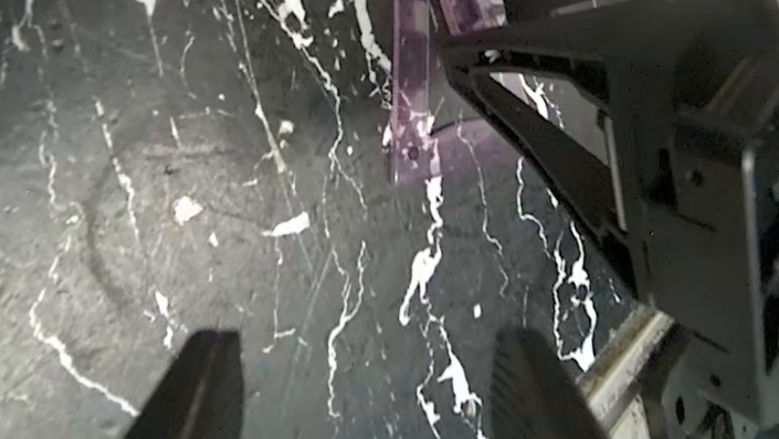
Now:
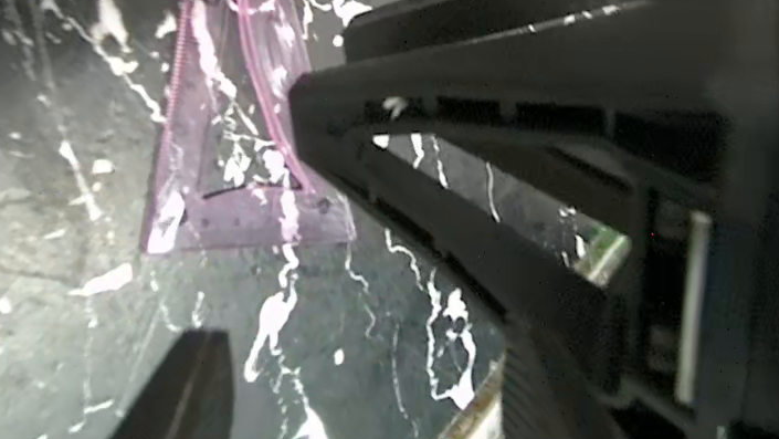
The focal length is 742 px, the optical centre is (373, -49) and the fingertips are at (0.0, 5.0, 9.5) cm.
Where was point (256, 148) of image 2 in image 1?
[410, 118]
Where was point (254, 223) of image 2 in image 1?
[404, 183]
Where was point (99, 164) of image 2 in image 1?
[284, 124]
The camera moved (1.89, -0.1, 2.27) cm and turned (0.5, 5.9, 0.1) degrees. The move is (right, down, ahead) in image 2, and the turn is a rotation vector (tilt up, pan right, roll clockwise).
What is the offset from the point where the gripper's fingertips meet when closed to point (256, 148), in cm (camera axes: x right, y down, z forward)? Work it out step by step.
Match in image 1: (410, 118)
Lens distortion: small
Without the rotation = (410, 118) rotated by (-0.5, -5.9, -0.1) degrees = (334, 125)
Shift in x = 334 − 256 = 78 px
Pixels from centre = 334 − 373 = -39 px
Depth = (focal length × move right − pixels from centre × move ahead) ÷ shift = (742 × 1.89 − (-39) × 2.27) ÷ 78 = (1402.38 − (-88.53)) ÷ 78 = 1490.91 ÷ 78 = 19.1 cm
Right of the camera ≈ -3.0 cm
Down from the camera ≈ 4.7 cm
Offset = (right, down, depth) − fingertips = (-3.0, 4.7, 19.1) − (0.0, 5.0, 9.5) = (-3.0, -0.3, 9.6) cm
If I closed now, would that point be between the fingertips? no
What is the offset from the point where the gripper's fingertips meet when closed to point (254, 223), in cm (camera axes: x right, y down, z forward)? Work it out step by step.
Match in image 1: (404, 183)
Lens distortion: small
Without the rotation = (404, 183) rotated by (-0.5, -5.9, -0.1) degrees = (328, 190)
Shift in x = 328 − 254 = 74 px
Pixels from centre = 328 − 373 = -45 px
Depth = (focal length × move right − pixels from centre × move ahead) ÷ shift = (742 × 1.89 − (-45) × 2.27) ÷ 74 = (1402.38 − (-102.15)) ÷ 74 = 1504.53 ÷ 74 = 20.3 cm
Right of the camera ≈ -3.2 cm
Down from the camera ≈ 7.0 cm
Offset = (right, down, depth) − fingertips = (-3.2, 7.0, 20.3) − (0.0, 5.0, 9.5) = (-3.2, 2.0, 10.8) cm
If I closed now, would that point be between the fingertips? no
